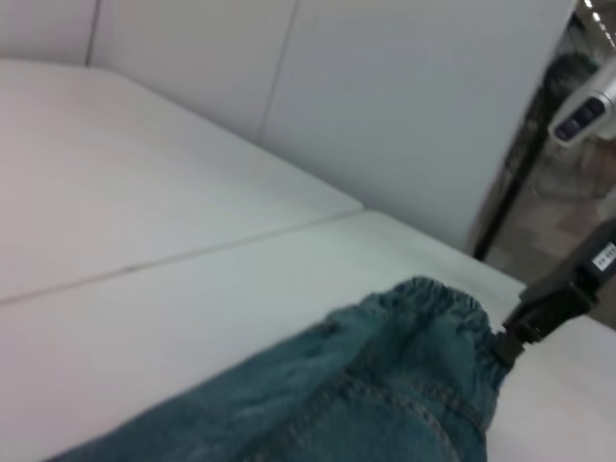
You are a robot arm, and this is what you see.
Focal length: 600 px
<question>How far into the scene is point (449, 66), counting from the camera? Report lengths in mm. Answer in a sentence.</question>
<answer>As far as I can tell, point (449, 66) is 843 mm from the camera.</answer>
<question>Find which of point (426, 208) and point (184, 81) lies farther from the camera. Answer in a sentence.</question>
<answer>Between point (426, 208) and point (184, 81), the one lying at greater depth is point (184, 81).</answer>
<question>quick q: point (485, 447) under 200 mm from the cam? (Y/N)</question>
<answer>N</answer>
<question>Would you say point (259, 332) is behind point (111, 34), depth-wise, from the camera's view? (Y/N)</question>
<answer>N</answer>
<question>How far are point (485, 447) and point (426, 208) from each other? Report lengths in mm. Answer in a sentence.</question>
<answer>A string stretched from point (485, 447) to point (426, 208) would measure 548 mm.</answer>
<question>How far is point (11, 302) from me, looking through this camera? Report lengths in mm. Answer in a sentence.</question>
<answer>The distance between the camera and point (11, 302) comes out to 405 mm.</answer>
